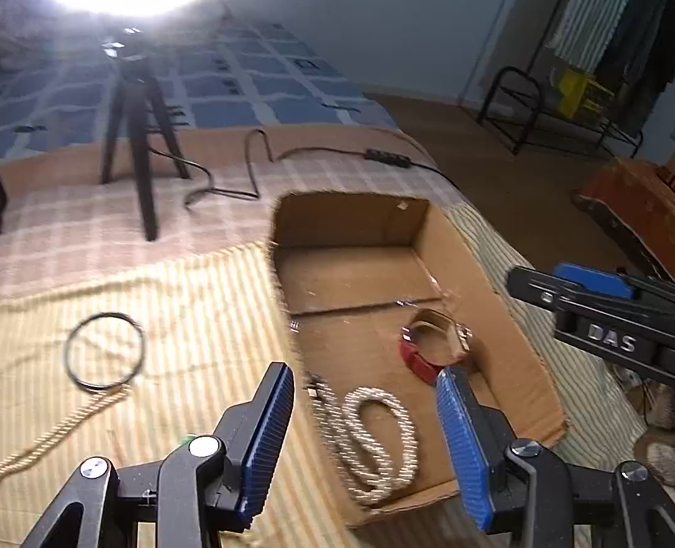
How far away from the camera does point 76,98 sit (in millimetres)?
551

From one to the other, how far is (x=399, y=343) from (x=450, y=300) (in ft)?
0.24

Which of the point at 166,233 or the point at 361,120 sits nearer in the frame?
the point at 166,233

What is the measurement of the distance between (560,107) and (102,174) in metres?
2.15

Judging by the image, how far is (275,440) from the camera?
0.09 meters

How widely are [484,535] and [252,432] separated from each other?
0.23 meters

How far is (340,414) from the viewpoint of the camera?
0.25 m

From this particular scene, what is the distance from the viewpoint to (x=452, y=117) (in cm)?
181.2

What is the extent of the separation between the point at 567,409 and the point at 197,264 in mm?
373

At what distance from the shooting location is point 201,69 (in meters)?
0.75

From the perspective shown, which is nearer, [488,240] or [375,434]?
[375,434]

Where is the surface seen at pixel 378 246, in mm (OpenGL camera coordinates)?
(42, 28, -393)

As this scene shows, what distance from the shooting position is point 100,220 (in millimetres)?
345

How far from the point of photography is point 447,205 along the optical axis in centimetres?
49.7

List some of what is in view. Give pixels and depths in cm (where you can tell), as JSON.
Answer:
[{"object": "thin pearl strand", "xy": [45, 440]}, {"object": "red-strapped watch", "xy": [432, 345], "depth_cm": 31.9}, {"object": "open cardboard box", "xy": [522, 345], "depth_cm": 27.2}, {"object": "tripod", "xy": [142, 176], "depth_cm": 32.9}, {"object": "coiled pearl necklace", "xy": [377, 445]}, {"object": "black bangle", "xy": [105, 343]}]

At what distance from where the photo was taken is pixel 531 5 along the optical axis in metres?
1.56

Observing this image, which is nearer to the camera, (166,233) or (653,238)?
(166,233)

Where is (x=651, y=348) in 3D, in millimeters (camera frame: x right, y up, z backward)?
(115, -28, -105)
